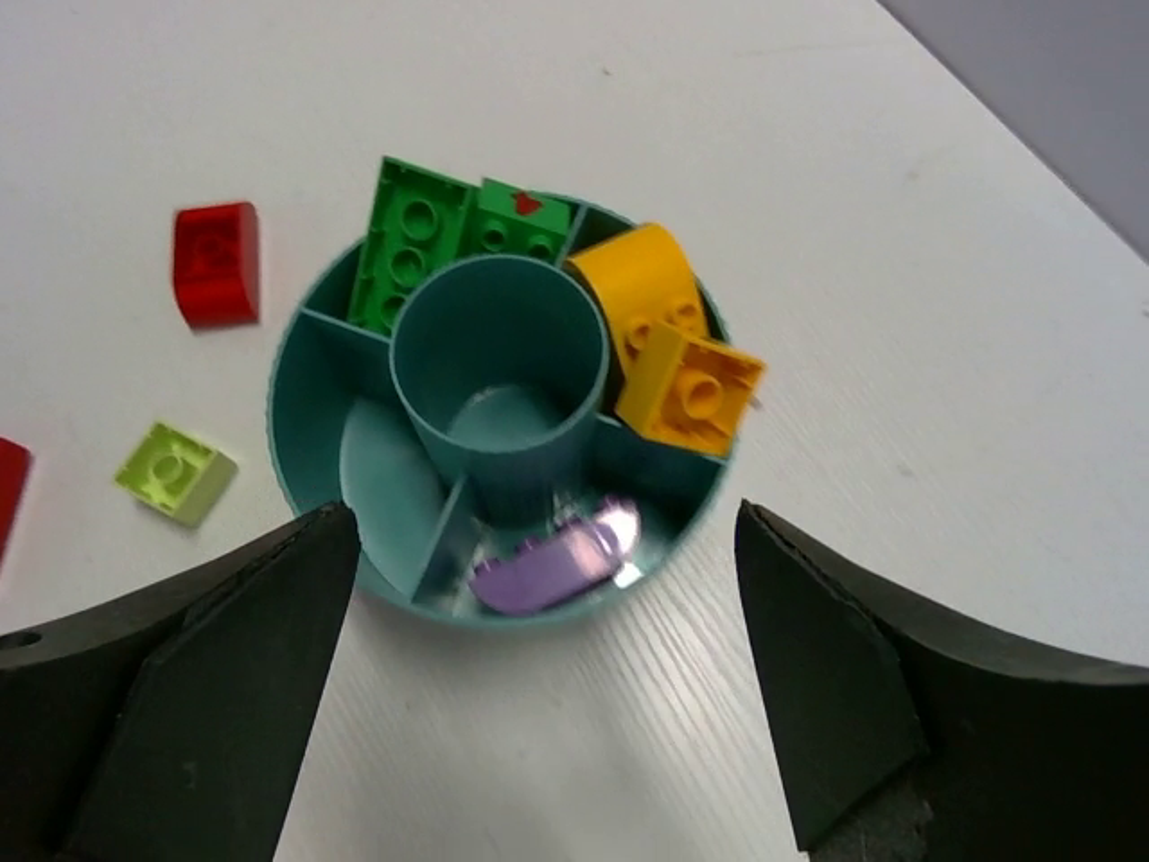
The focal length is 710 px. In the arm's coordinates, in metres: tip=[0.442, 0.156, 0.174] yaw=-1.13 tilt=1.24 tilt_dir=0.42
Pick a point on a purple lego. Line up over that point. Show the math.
Purple lego: at (593, 546)
Spot straight below the gripper: (540, 580)
Gap right in the image ≈ 0.016 m
Gap up in the image ≈ 0.011 m
Image right, in the arm's axes = (cos(yaw), sin(yaw)) = (cos(-1.13), sin(-1.13)) = (0.427, -0.904)
Image up, in the arm's axes = (-sin(yaw), cos(yaw)) = (0.904, 0.427)
Move = gap right · image right + gap up · image up = 0.016 · (0.427, -0.904) + 0.011 · (0.904, 0.427) = (0.017, -0.010) m
Target = tip + move = (0.442, 0.156) + (0.017, -0.010) = (0.459, 0.146) m
Length of the move = √(0.017² + (-0.010)²) = 0.01972 m
Lined up to begin with (within 0.02 m)? 0.01972 < 0.02, so yes
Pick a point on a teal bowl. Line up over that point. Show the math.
Teal bowl: at (345, 440)
Spot straight below the gripper: (540, 580)
Gap right in the image ≈ -0.076 m
Gap up in the image ≈ 0.059 m
Image right, in the arm's axes = (cos(yaw), sin(yaw)) = (cos(-1.13), sin(-1.13)) = (0.427, -0.904)
Image up, in the arm's axes = (-sin(yaw), cos(yaw)) = (0.904, 0.427)
Move = gap right · image right + gap up · image up = -0.076 · (0.427, -0.904) + 0.059 · (0.904, 0.427) = (0.021, 0.094) m
Target = tip + move = (0.442, 0.156) + (0.021, 0.094) = (0.463, 0.250) m
Length of the move = √(0.021² + 0.094²) = 0.096 m
Lined up to begin with (within 0.02 m)? 0.096 ≥ 0.02, so no
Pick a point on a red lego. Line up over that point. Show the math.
Red lego: at (218, 237)
Spot straight below the gripper: (540, 580)
Gap right in the image ≈ -0.152 m
Gap up in the image ≈ 0.165 m
Image right, in the arm's axes = (cos(yaw), sin(yaw)) = (cos(-1.13), sin(-1.13)) = (0.427, -0.904)
Image up, in the arm's axes = (-sin(yaw), cos(yaw)) = (0.904, 0.427)
Move = gap right · image right + gap up · image up = -0.152 · (0.427, -0.904) + 0.165 · (0.904, 0.427) = (0.084, 0.208) m
Target = tip + move = (0.442, 0.156) + (0.084, 0.208) = (0.526, 0.364) m
Length of the move = √(0.084² + 0.208²) = 0.224 m
Lined up to begin with (within 0.02 m)? 0.224 ≥ 0.02, so no
